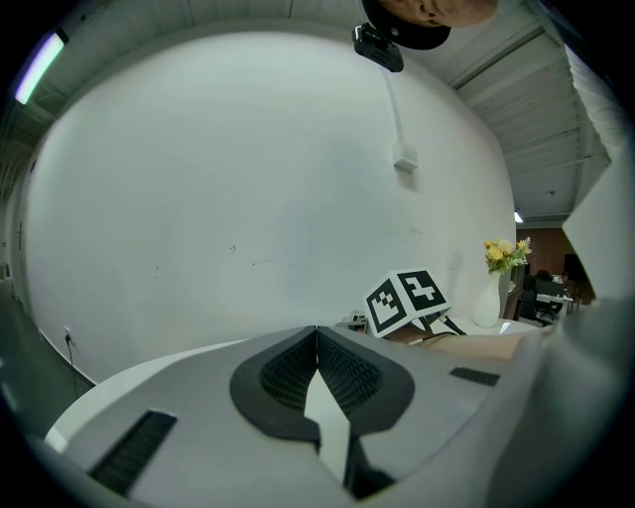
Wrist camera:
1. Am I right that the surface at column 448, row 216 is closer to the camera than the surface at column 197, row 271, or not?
No.
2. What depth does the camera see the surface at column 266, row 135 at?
35.5 centimeters.
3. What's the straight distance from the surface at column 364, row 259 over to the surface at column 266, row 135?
46.4 centimeters.
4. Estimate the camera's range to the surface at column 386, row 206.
43.9 centimeters.
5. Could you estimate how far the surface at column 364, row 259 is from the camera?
42.6 centimeters.
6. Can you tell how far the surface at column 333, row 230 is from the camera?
40.4 centimeters.
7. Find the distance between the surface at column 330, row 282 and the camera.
40.7 centimeters.
